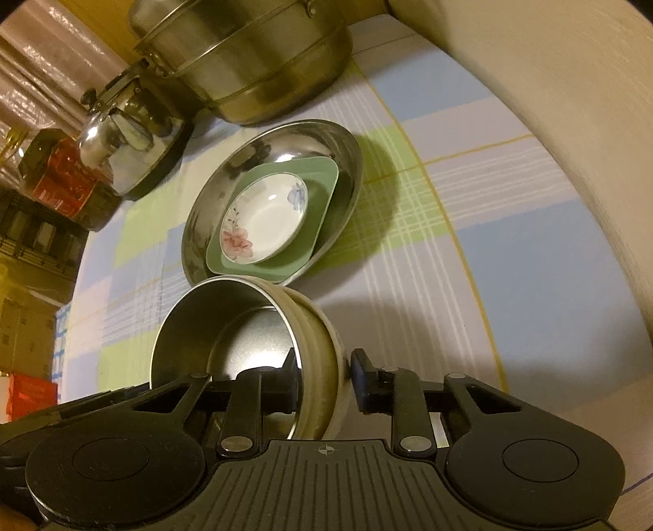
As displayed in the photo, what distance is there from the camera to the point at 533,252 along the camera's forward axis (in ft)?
0.601

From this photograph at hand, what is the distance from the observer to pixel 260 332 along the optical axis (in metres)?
0.169

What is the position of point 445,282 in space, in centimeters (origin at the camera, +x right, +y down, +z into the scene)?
(8.9, 0.3, 20.8)

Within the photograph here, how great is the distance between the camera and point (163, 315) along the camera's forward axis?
345mm

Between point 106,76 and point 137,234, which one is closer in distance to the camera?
point 137,234

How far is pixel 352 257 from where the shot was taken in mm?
252

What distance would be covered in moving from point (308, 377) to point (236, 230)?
236mm

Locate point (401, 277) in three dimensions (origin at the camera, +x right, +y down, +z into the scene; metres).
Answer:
(0.060, -0.001, 0.225)

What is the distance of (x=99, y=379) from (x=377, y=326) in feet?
1.461

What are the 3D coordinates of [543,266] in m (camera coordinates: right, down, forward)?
(0.158, -0.009, 0.176)

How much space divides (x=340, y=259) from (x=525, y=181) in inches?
6.90

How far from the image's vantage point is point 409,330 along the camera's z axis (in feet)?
0.679

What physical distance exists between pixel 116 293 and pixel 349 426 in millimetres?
448

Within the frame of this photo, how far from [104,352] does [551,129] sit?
2.112 ft

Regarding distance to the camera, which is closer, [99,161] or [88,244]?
[99,161]

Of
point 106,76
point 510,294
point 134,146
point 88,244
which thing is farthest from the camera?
point 106,76

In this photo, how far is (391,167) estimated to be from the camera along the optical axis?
27.0 centimetres

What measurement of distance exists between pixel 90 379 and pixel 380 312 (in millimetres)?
489

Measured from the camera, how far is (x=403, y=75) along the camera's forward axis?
31.9 cm

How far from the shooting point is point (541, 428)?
0.172 feet

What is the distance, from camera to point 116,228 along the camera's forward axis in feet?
1.759

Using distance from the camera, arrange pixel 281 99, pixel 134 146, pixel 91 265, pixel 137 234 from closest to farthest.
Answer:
pixel 281 99, pixel 134 146, pixel 137 234, pixel 91 265

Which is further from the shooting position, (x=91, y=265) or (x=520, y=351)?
(x=91, y=265)
